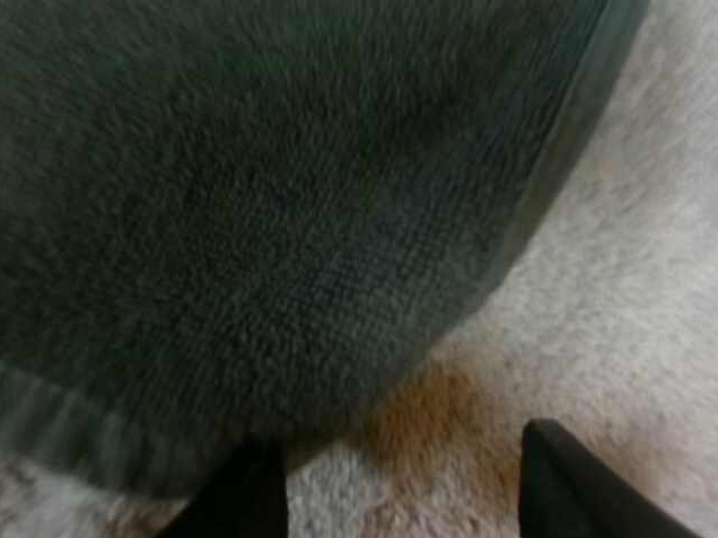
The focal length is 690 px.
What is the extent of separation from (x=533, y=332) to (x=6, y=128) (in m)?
0.11

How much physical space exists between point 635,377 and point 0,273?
0.13 metres

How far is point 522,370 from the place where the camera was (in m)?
0.15

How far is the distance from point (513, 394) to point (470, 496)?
0.96 inches

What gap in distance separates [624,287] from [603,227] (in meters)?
0.01

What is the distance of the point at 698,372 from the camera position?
156 millimetres

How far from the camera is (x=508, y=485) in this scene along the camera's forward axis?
0.15 m

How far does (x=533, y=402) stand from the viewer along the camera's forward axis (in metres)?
0.15

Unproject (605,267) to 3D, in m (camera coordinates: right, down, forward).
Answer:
(0.054, 0.000, 0.151)

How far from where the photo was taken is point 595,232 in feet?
0.49

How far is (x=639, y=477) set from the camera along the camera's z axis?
156 mm

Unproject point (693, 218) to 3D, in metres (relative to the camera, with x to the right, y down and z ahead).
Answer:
(0.075, -0.011, 0.153)

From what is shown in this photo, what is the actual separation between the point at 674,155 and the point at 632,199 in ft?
0.04

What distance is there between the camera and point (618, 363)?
0.15 meters

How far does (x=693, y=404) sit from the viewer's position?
0.513 feet

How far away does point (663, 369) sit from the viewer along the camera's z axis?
0.15 meters

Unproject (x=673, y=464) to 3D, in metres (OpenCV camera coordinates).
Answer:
(0.072, 0.045, 0.157)

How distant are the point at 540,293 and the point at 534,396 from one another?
2.3 centimetres
